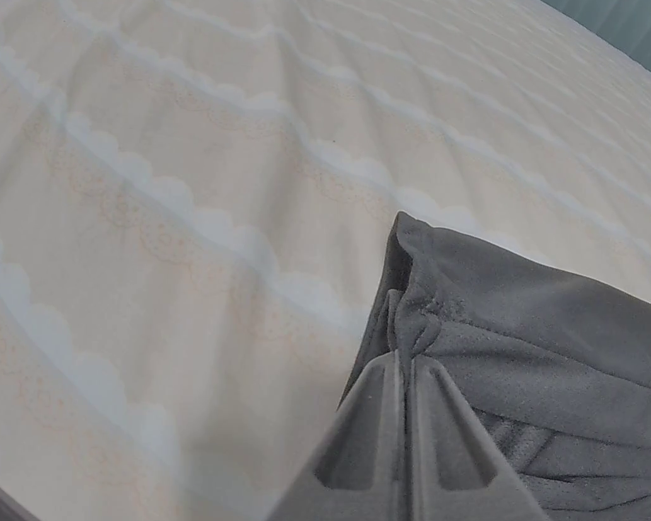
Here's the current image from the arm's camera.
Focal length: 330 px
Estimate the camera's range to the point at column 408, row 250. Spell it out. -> One hundred forty-six millimetres.
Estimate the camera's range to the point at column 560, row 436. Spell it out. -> One hundred fourteen millimetres.
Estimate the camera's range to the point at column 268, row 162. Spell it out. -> One hundred sixty-two millimetres.
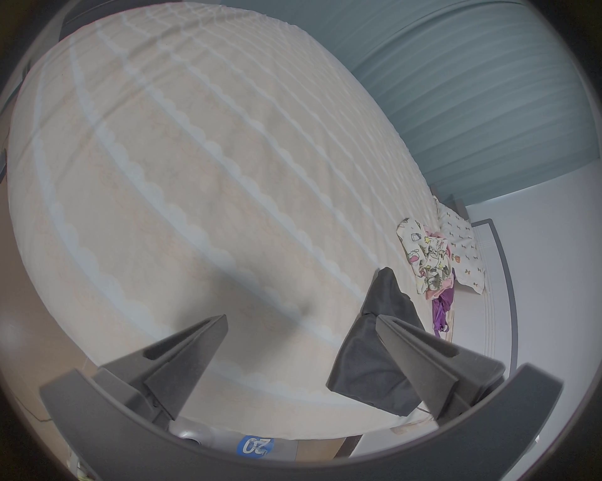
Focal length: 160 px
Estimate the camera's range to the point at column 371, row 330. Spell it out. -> Two hundred five millimetres.
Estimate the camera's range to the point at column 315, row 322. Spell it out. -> One hundred seventy-five millimetres.
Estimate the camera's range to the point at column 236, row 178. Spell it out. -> One hundred fifty-five millimetres.
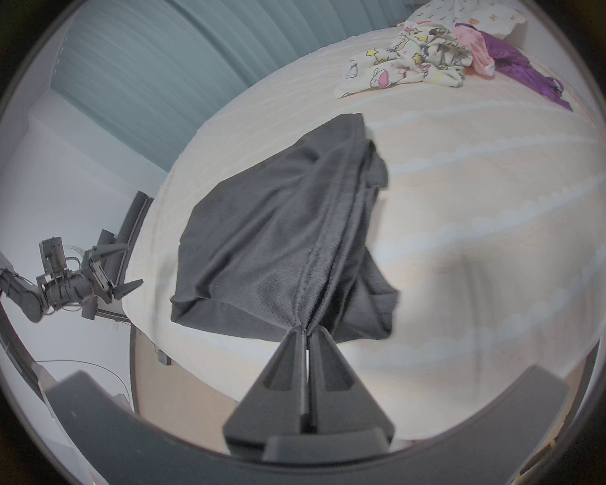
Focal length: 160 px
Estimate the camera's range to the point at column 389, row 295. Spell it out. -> One hundred millimetres.
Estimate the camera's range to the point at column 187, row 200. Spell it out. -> Three hundred seventy-nine millimetres.
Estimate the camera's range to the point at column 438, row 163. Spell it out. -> One hundred sixteen millimetres.
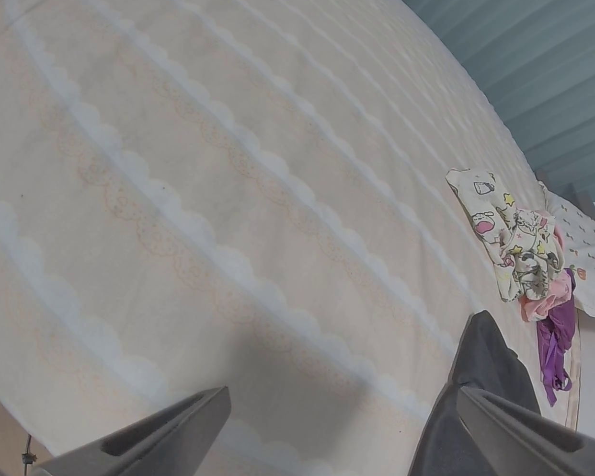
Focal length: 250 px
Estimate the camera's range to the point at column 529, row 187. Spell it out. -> Six hundred seventy-six millimetres.
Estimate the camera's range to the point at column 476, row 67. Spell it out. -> One thousand four millimetres.
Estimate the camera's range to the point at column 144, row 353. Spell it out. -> One hundred eight millimetres.
